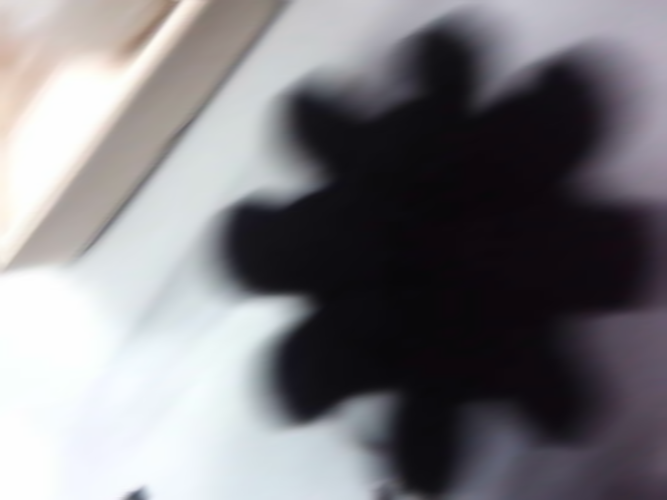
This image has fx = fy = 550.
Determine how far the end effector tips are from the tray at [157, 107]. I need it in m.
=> 0.113 metres
